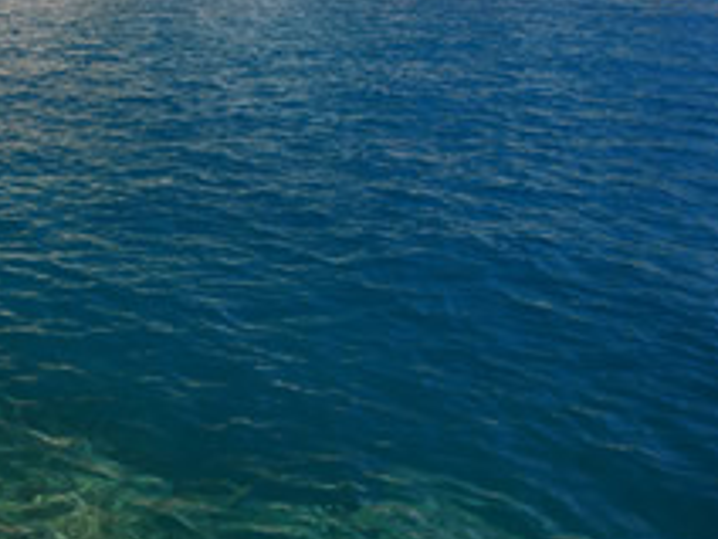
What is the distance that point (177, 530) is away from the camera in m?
7.03

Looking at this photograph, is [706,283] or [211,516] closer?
[211,516]

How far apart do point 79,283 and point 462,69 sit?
1961cm

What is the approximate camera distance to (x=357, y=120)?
21851 mm

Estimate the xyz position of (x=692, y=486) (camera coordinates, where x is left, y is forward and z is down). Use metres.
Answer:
(-2.03, 8.39, 1.38)

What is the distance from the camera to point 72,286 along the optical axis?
445 inches

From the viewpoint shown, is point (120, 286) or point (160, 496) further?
point (120, 286)

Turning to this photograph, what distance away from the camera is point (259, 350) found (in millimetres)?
10016

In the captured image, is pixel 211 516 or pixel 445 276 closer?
pixel 211 516

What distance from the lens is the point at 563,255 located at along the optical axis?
13430 mm

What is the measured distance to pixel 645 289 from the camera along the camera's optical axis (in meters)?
12.4

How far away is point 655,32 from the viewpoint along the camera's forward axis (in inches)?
1570

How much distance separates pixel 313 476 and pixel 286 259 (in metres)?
5.01

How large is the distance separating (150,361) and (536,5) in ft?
146

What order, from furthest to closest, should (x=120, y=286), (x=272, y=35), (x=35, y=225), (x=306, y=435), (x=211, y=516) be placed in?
(x=272, y=35), (x=35, y=225), (x=120, y=286), (x=306, y=435), (x=211, y=516)

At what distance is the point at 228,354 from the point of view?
32.4ft

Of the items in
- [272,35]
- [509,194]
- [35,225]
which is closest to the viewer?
[35,225]

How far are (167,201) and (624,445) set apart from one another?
7594 millimetres

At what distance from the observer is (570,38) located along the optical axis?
37334 mm

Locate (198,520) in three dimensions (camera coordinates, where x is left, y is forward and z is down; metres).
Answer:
(0.97, 7.19, 1.52)

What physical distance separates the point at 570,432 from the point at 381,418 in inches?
51.0

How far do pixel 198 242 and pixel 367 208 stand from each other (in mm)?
2758

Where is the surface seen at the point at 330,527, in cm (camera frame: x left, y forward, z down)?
(20, 734, 154)
